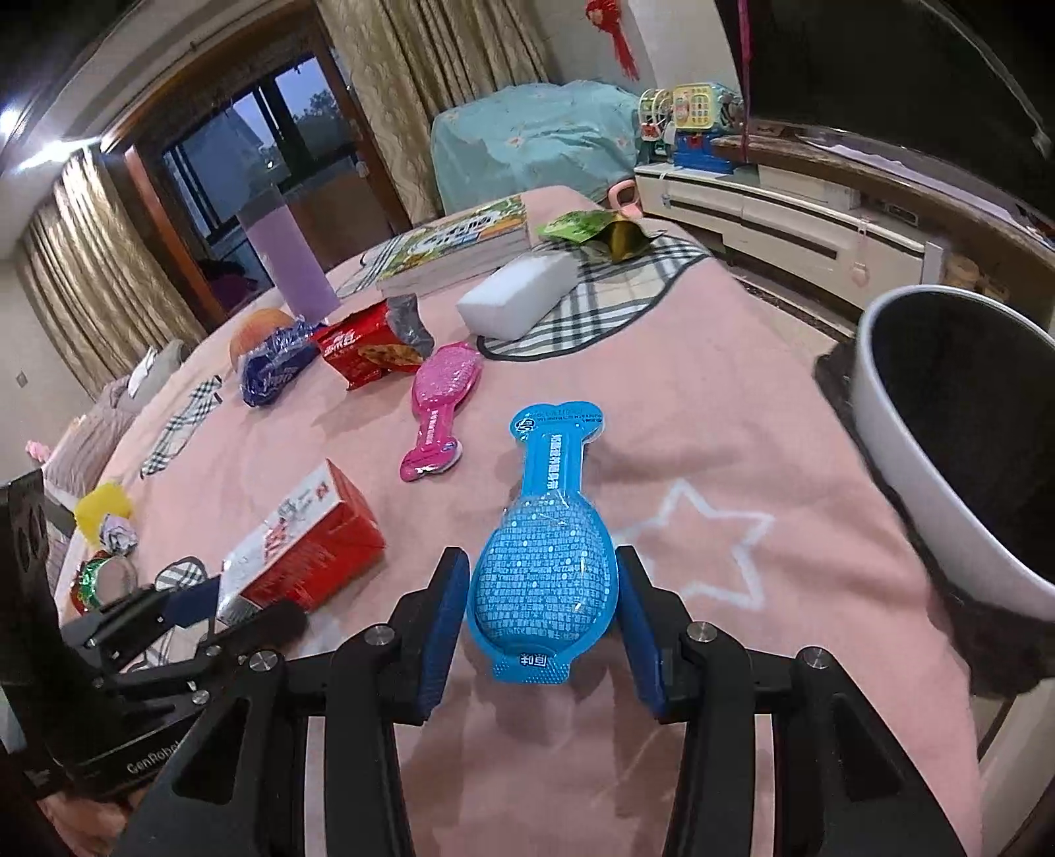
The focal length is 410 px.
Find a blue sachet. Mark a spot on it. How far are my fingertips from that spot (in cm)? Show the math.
Where the fingertips would meet: at (539, 565), depth ≈ 12.9 cm
Blue sachet: at (544, 566), depth ≈ 10.5 cm
Ahead = object depth − fingertip depth = 10.5 − 12.9 = -2.4 cm
Right of the fingertips ≈ 0.1 cm
Down from the fingertips ≈ -0.6 cm
Distance = √(ahead² + right² + down²) = √((-2.4)² + 0.1² + (-0.6)²) = 2.5 cm
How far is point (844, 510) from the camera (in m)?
0.109
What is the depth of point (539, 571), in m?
0.104
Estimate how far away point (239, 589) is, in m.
0.126
